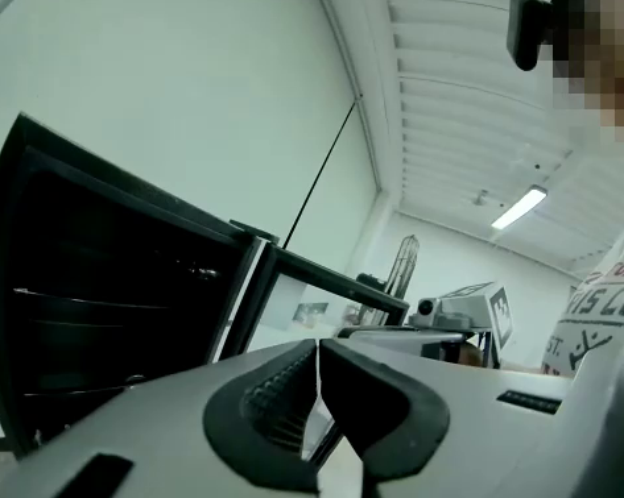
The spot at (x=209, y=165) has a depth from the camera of 0.73 metres.
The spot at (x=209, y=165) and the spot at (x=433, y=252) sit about 3.54 metres from each other.
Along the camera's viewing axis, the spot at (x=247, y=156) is 0.87 metres out.
